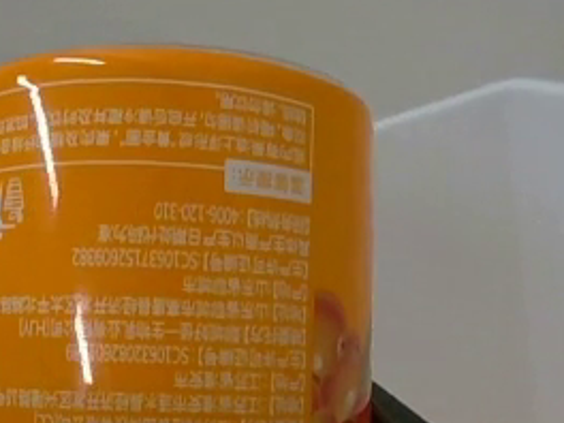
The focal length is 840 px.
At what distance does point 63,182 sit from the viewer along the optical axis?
98 millimetres

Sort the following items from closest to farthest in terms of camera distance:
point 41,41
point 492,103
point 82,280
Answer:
point 82,280 < point 492,103 < point 41,41

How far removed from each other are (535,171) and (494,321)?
6.6cm

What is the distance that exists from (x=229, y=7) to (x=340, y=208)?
35.4cm

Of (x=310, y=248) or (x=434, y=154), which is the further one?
(x=434, y=154)

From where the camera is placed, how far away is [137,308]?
95 mm

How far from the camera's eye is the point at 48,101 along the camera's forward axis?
0.100 metres

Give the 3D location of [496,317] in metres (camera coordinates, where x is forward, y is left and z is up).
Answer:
(0.321, -0.079, -0.040)

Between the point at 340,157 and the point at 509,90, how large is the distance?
0.585 ft

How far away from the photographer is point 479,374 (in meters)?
0.334

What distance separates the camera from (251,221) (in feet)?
0.332

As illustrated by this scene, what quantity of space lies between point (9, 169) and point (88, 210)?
13 millimetres

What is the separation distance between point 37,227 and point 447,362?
0.259 meters

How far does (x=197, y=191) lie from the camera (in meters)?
0.099

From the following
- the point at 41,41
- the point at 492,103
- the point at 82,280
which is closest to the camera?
the point at 82,280

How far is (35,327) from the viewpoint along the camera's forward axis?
0.096m

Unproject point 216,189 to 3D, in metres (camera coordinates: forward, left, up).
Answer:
(0.100, 0.008, 0.003)

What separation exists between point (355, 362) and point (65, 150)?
0.151ft

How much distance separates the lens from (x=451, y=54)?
525mm

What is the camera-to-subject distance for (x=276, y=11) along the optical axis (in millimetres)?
461

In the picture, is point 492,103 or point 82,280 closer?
point 82,280

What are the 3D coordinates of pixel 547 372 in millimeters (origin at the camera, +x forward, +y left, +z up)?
(327, -101, -62)
